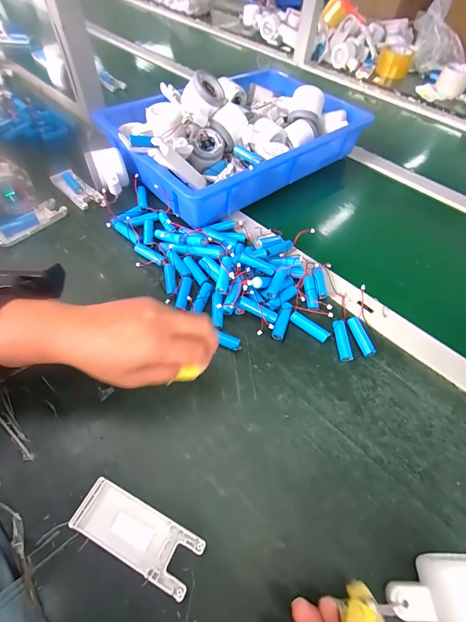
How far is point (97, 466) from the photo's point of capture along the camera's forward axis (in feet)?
0.903

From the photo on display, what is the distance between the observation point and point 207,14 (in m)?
1.116

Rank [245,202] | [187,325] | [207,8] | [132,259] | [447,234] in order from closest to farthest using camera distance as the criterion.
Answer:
[187,325] < [132,259] < [245,202] < [447,234] < [207,8]

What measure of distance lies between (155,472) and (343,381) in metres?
0.220

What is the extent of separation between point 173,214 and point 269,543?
43.1 cm

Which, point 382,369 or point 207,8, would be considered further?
point 207,8

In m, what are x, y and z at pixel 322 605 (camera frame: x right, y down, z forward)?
(0.062, 0.202, 0.203)

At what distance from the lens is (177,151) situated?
45.4cm

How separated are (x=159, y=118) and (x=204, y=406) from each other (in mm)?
433

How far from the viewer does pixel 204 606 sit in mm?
227

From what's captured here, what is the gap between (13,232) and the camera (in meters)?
0.429

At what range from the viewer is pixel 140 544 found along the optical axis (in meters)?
0.244

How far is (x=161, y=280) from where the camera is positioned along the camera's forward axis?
405mm

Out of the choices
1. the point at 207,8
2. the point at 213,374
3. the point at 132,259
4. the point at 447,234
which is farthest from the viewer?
the point at 207,8

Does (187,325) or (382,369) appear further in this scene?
(382,369)

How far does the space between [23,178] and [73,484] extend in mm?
410

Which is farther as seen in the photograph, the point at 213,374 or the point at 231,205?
the point at 231,205

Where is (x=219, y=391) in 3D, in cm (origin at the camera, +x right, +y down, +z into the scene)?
(-1.4, 8.8, 32.4)

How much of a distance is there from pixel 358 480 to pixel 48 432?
0.304 m

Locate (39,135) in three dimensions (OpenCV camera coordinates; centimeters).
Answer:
(-38.3, -34.7, 58.7)

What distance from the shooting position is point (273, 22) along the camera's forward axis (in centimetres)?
92.5

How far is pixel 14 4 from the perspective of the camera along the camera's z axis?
4.635 ft

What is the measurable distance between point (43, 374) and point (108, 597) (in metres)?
0.210
